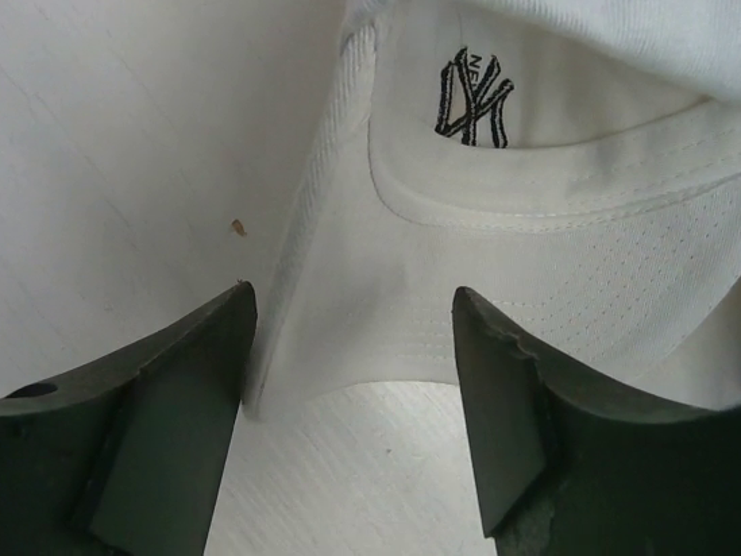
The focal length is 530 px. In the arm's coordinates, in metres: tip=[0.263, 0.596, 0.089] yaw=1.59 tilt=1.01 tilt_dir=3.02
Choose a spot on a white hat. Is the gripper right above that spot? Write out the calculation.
White hat: pixel (550, 138)
Spot straight below the gripper: (323, 298)
Error right in the image ≈ 0.072 m
Error up in the image ≈ 0.057 m
Image right, in the arm's axes = (cos(yaw), sin(yaw)) = (cos(1.59), sin(1.59)) = (-0.019, 1.000)
Image up, in the arm's axes = (-sin(yaw), cos(yaw)) = (-1.000, -0.019)
Move = error right × image right + error up × image up = 0.072 × (-0.019, 1.000) + 0.057 × (-1.000, -0.019) = (-0.058, 0.071) m
Goal = tip + move = (0.263, 0.596) + (-0.058, 0.071) = (0.205, 0.667) m
Distance to move = √((-0.058)² + 0.071²) = 0.092 m
Lined up (within 0.02 m)? 0.092 ≥ 0.02, so no
